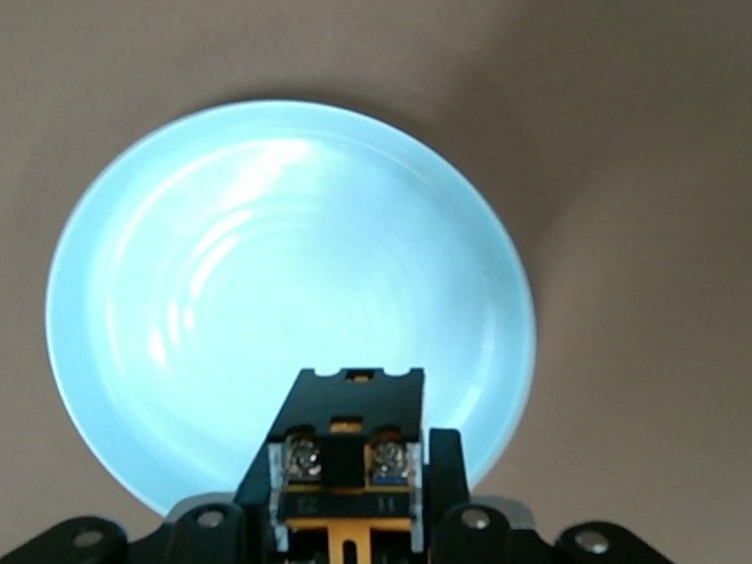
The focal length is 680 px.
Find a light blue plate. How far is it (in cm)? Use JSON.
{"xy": [268, 240], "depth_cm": 25.8}
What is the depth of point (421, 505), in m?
0.119
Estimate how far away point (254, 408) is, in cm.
27.6
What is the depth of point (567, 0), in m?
0.243
